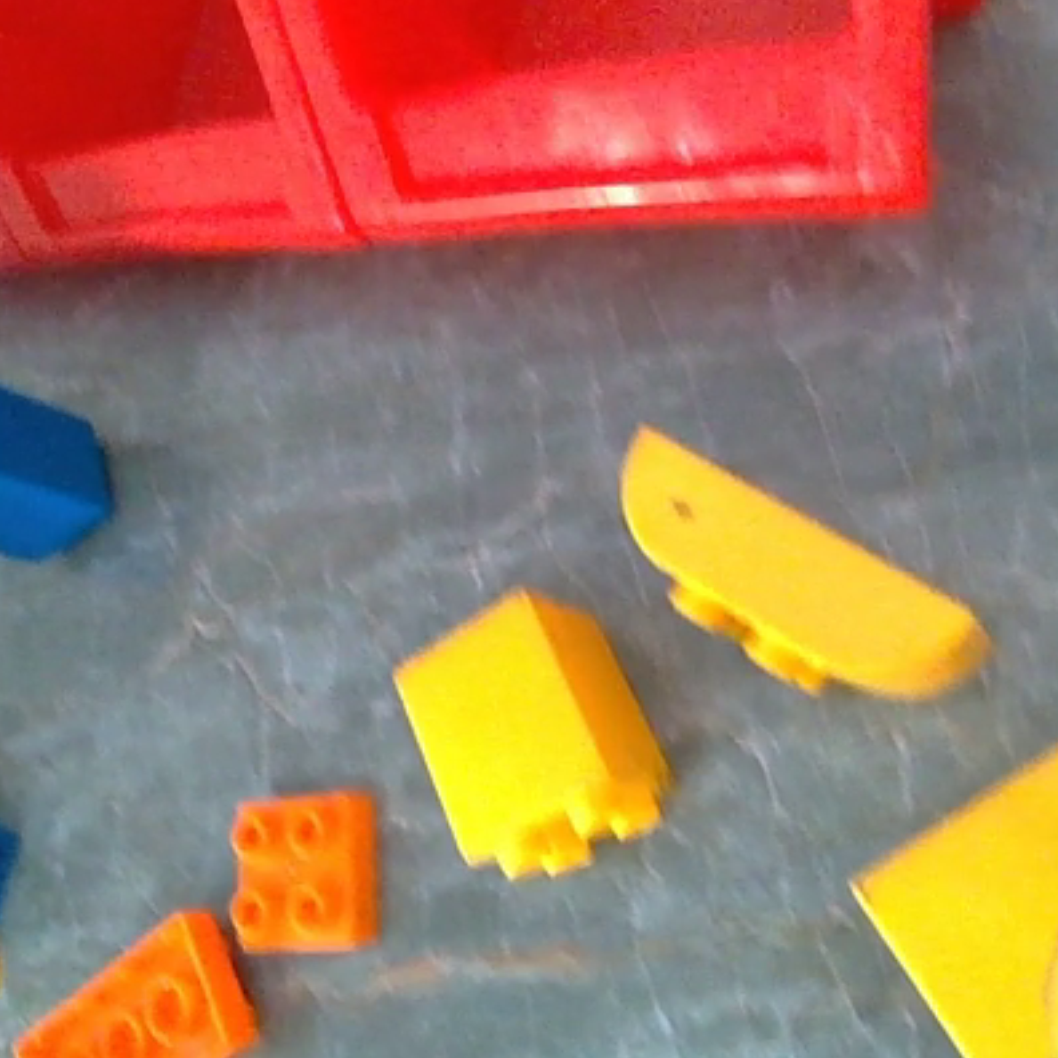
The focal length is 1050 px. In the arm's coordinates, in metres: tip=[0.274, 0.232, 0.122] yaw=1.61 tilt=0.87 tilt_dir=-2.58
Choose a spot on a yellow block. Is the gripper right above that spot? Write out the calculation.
Yellow block: pixel (971, 907)
Going straight down, the gripper lands at: (834, 905)
Gap right in the picture ≈ 0.027 m
Gap up in the picture ≈ 0.002 m
Picture right, in the arm's axes = (cos(yaw), sin(yaw)) = (cos(1.61), sin(1.61)) = (-0.039, 0.999)
Picture up, in the arm's axes = (-sin(yaw), cos(yaw)) = (-0.999, -0.039)
Move = gap right * picture right + gap up * picture up = 0.027 * (-0.039, 0.999) + 0.002 * (-0.999, -0.039) = (-0.003, 0.027) m
Target = tip + move = (0.274, 0.232) + (-0.003, 0.027) = (0.271, 0.259) m
Length of the move = sqrt((-0.003)^2 + 0.027^2) = 0.027 m
Lined up (within 0.02 m)? 0.027 >= 0.02, so no
